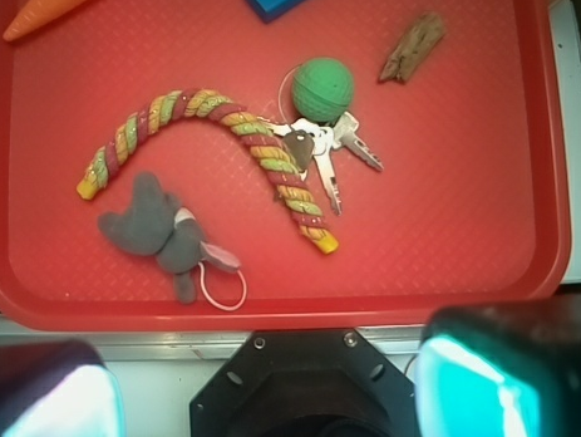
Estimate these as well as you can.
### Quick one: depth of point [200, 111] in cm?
27.4

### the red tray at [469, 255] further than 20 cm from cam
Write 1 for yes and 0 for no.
1

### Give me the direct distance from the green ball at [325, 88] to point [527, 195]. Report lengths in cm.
16.4

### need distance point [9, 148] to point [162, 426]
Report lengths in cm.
21.8

